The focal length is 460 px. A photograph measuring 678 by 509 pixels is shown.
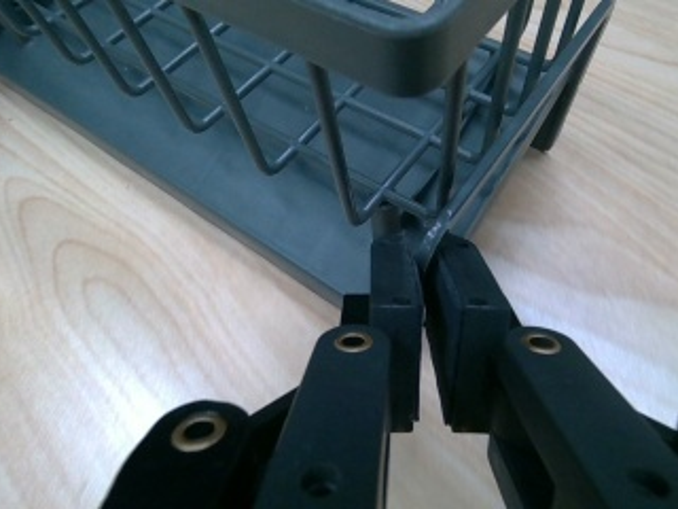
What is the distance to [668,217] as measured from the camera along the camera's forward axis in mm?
145

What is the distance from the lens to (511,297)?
0.141 m

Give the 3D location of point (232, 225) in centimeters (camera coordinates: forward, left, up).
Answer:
(15.0, 3.3, 0.9)

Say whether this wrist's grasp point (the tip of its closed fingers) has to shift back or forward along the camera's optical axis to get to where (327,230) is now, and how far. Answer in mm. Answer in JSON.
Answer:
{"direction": "forward", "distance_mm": 26}

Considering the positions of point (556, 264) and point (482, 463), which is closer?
point (482, 463)

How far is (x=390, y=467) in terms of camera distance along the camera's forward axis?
4.89 inches

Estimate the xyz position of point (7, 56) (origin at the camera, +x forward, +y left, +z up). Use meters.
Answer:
(0.209, 0.141, 0.085)

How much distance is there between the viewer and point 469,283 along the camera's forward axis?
3.13 inches

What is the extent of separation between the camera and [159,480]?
0.169 feet

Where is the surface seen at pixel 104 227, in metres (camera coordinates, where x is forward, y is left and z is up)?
(0.175, 0.084, 0.010)

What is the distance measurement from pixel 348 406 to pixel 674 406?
11.3 cm

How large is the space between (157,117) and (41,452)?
11.6 cm

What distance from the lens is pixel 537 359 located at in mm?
64

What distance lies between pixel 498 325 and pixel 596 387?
0.057 feet

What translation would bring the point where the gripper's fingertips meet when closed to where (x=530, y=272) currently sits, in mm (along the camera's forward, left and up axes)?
(33, -43, 1)

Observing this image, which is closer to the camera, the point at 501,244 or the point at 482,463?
the point at 482,463

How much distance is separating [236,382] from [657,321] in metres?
0.129

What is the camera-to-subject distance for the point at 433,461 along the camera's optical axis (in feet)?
0.405

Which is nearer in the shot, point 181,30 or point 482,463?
point 482,463

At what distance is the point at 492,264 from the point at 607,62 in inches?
4.31

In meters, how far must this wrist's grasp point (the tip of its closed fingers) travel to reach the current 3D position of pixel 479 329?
0.040

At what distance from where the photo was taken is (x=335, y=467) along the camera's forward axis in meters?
0.049

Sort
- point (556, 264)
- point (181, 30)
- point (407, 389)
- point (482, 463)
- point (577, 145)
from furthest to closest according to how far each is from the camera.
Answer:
point (181, 30) > point (577, 145) > point (556, 264) > point (482, 463) > point (407, 389)

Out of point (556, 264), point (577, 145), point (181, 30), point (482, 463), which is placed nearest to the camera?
point (482, 463)

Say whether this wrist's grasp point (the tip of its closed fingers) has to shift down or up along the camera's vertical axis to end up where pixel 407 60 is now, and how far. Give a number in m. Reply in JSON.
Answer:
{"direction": "up", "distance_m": 0.031}

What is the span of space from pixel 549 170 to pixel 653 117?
0.164ft

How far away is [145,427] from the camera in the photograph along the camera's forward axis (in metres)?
0.139
